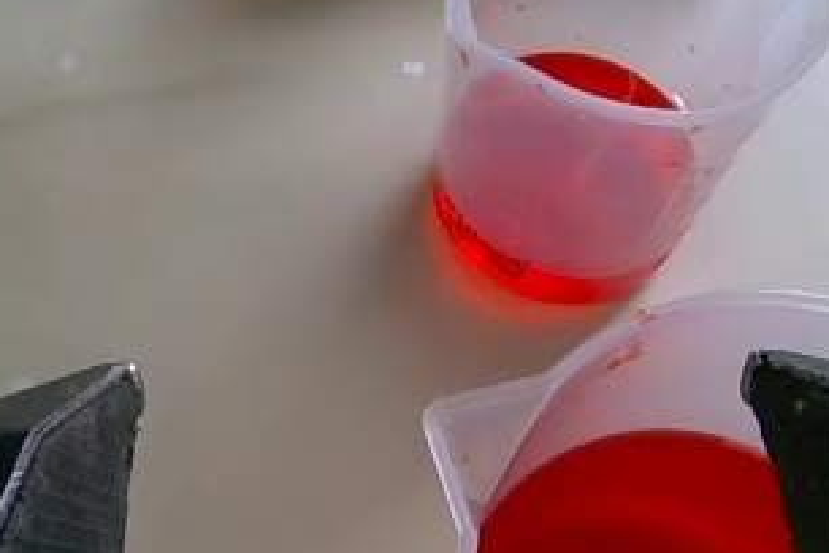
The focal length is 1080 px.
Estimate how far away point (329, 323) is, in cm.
27.5
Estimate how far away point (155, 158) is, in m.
0.29
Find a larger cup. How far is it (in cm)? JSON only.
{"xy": [613, 9], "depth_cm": 26.1}
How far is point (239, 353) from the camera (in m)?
0.27
